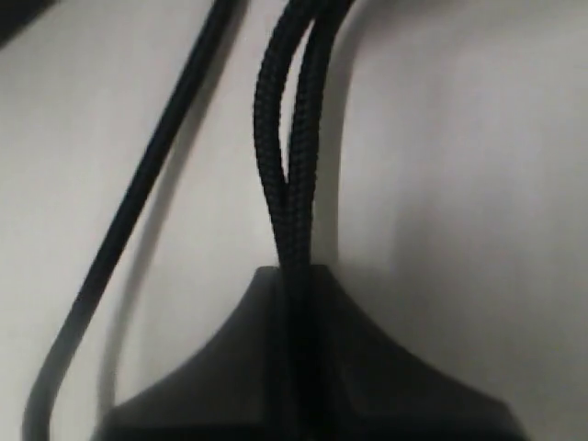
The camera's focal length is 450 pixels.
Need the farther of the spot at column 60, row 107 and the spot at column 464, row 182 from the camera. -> The spot at column 60, row 107.
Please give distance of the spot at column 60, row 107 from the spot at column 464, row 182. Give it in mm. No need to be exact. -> 137 mm.
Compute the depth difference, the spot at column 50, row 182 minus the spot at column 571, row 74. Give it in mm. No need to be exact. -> 54 mm.
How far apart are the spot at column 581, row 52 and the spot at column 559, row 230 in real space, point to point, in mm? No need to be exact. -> 42 mm.
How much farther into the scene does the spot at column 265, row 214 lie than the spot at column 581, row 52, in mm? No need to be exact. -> 27 mm.
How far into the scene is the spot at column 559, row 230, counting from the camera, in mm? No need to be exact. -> 107 mm.
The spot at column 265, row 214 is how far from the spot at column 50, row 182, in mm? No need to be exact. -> 83 mm.
